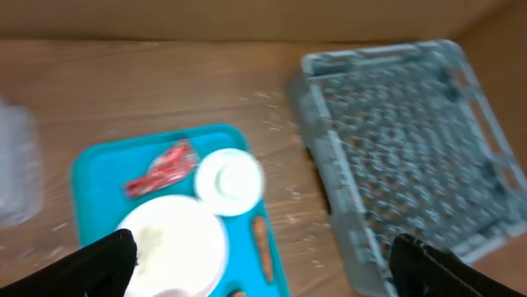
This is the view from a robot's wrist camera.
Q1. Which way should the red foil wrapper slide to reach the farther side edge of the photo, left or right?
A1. Right

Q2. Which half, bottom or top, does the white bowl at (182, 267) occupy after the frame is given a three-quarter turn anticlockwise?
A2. Top

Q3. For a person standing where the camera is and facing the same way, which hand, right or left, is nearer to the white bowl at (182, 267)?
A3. Left

